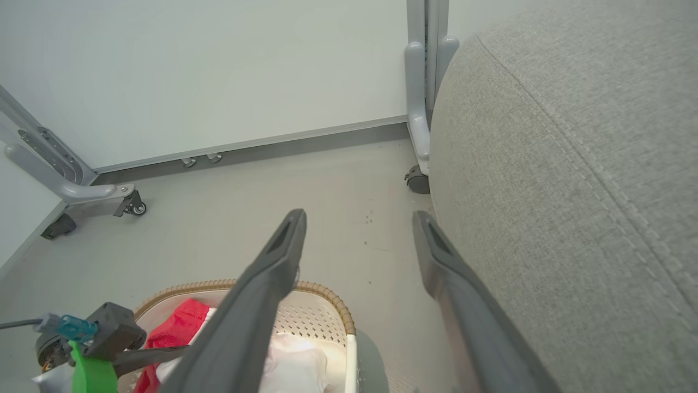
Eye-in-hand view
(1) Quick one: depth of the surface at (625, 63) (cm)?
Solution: Around 15.1 cm.
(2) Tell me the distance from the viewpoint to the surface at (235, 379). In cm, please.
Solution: Depth: 5.4 cm.
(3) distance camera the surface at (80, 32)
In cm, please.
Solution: I'd estimate 51.4 cm.
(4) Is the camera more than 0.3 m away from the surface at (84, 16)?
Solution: yep
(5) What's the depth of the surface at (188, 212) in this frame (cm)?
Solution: Roughly 67.9 cm.
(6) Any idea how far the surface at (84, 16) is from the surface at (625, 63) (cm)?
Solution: Roughly 81.6 cm in a straight line.
